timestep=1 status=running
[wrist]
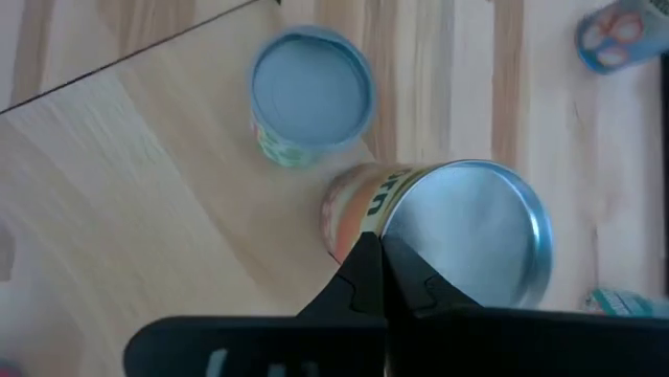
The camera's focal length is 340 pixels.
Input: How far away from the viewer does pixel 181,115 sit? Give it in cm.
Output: Around 20.9 centimeters
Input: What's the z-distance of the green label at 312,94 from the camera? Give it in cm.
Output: Around 16.9 centimeters
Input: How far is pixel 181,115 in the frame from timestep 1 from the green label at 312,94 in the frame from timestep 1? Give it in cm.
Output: Around 9.3 centimeters
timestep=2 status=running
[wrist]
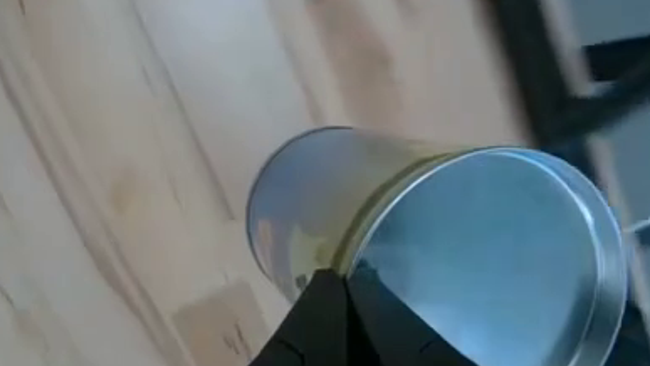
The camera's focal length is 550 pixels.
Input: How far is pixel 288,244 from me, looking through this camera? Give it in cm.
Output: Around 14.0 centimeters
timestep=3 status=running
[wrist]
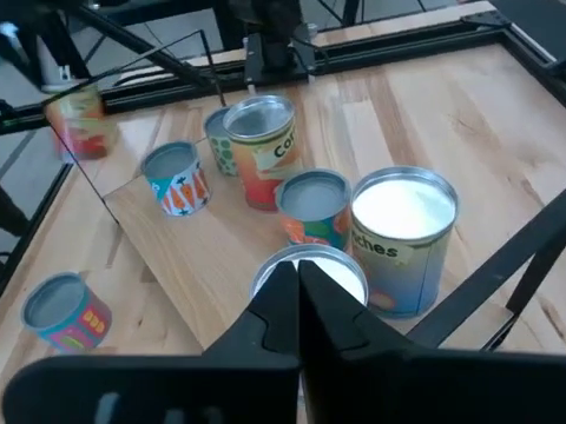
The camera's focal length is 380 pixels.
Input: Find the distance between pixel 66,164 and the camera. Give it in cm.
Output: Around 62.4 centimeters
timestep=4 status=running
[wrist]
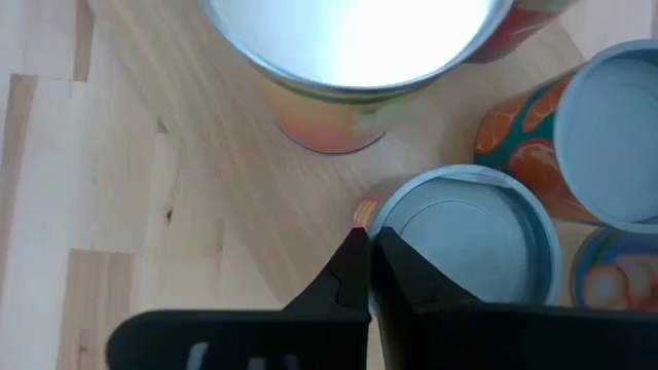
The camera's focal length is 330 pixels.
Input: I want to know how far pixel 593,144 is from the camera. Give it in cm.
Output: Around 11.4 centimeters
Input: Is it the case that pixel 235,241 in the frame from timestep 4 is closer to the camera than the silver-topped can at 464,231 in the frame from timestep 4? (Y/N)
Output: N
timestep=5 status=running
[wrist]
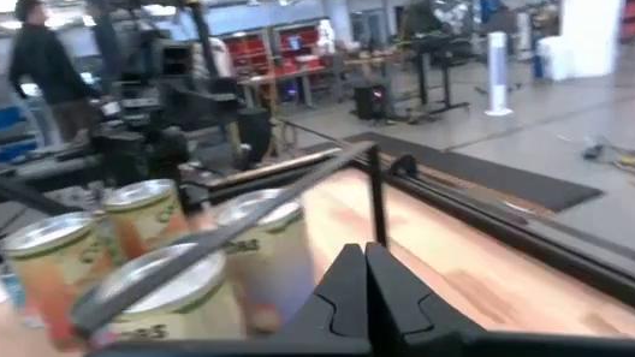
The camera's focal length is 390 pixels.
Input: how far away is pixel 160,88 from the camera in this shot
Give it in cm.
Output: Around 54.3 centimeters
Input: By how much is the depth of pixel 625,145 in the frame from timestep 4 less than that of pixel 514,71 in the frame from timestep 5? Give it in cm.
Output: 471.8 centimeters
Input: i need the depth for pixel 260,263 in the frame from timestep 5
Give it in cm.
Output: Around 27.2 centimeters
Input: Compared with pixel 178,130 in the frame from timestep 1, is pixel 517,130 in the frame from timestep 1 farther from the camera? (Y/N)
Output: Y
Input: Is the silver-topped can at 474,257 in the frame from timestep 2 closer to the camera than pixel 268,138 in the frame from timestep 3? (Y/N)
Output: Y
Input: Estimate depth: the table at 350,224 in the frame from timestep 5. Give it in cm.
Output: Around 54.0 centimeters
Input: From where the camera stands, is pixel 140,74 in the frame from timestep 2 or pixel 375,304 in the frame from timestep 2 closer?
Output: Pixel 375,304 in the frame from timestep 2
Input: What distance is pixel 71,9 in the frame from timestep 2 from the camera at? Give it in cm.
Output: Around 24.5 centimeters
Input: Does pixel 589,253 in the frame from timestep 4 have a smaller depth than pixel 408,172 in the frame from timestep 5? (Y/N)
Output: Y
